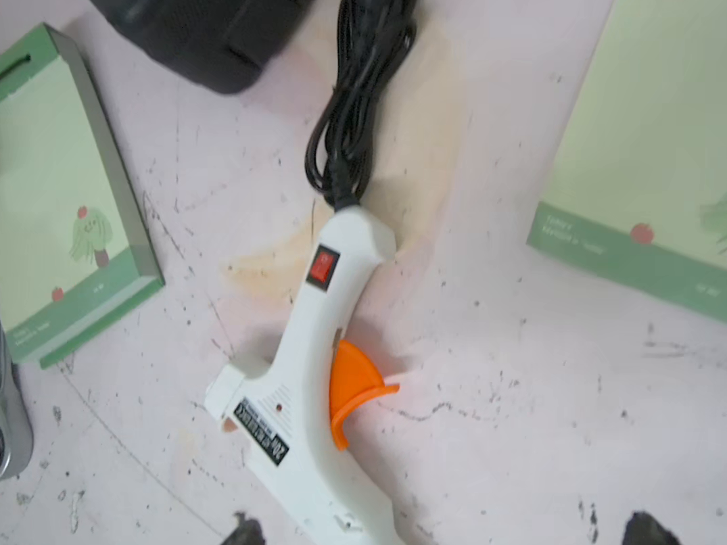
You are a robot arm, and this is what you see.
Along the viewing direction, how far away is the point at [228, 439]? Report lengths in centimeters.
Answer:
22.7
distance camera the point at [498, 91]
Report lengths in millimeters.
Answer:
180
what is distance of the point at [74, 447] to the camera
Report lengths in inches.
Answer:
10.8
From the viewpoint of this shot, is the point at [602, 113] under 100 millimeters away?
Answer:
No
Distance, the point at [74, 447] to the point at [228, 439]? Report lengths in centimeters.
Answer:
10.3
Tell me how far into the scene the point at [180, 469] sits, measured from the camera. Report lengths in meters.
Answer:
0.238
